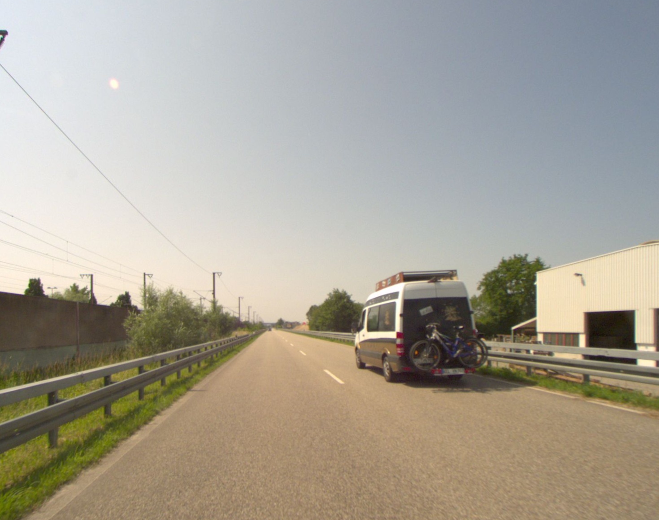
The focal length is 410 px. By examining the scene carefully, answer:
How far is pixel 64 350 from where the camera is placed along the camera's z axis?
56.9 ft

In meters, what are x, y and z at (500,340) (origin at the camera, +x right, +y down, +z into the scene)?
(3.15, 1.56, 8.13)

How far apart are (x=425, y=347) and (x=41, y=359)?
1585 centimetres

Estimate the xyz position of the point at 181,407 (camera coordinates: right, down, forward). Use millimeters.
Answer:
(-3221, 3166, 8106)

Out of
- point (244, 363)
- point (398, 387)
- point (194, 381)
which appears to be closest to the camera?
point (398, 387)

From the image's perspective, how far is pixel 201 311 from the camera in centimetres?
3066

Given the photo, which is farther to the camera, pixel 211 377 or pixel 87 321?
pixel 87 321

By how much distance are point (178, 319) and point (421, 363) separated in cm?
1801

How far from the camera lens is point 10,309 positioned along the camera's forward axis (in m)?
13.7

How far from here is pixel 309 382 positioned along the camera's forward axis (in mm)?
11666

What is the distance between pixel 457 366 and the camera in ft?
26.1

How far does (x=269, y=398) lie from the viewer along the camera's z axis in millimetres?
9115

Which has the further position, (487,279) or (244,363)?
(244,363)

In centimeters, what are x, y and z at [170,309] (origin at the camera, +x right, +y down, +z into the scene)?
(-914, 275, 2210)

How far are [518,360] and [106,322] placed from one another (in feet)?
73.0

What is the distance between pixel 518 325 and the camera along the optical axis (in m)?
8.77

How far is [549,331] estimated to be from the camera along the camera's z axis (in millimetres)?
41989

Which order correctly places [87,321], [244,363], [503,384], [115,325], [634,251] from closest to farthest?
[503,384] < [244,363] < [87,321] < [115,325] < [634,251]

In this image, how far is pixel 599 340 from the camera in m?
42.6

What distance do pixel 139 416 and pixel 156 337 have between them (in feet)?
49.0

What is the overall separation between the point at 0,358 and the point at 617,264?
40814 millimetres

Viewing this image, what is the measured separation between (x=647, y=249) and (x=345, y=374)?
30.1 metres

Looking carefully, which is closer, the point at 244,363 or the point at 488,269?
the point at 488,269
